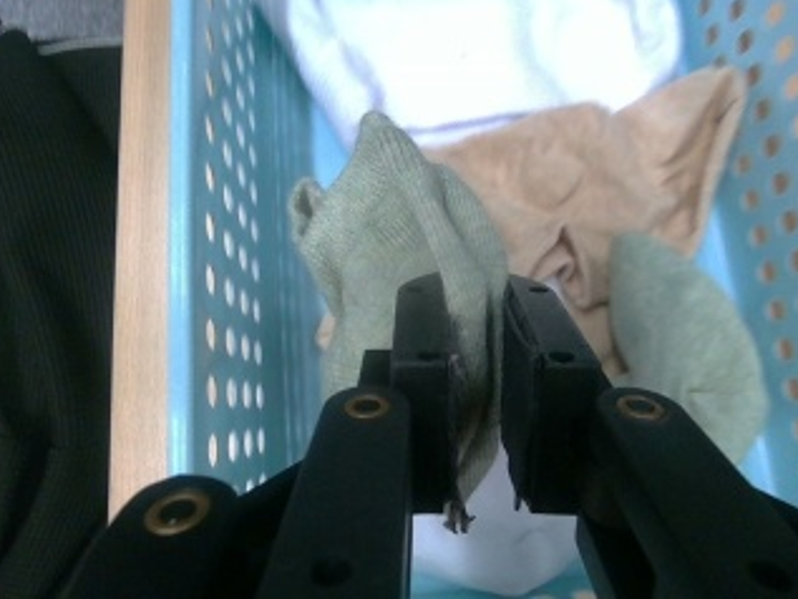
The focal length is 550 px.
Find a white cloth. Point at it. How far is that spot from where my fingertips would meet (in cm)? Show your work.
Where the fingertips would meet: at (460, 328), depth ≈ 11.2 cm
White cloth: at (456, 64), depth ≈ 23.1 cm
Forward = object depth - fingertip depth = 23.1 - 11.2 = 11.9 cm
Right of the fingertips ≈ 0.8 cm
Down from the fingertips ≈ -10.5 cm
Straight-line distance = √(forward² + right² + down²) = √(11.9² + 0.8² + (-10.5)²) = 15.9 cm
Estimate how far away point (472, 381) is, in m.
0.095
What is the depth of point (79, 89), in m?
0.265
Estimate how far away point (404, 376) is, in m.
0.077
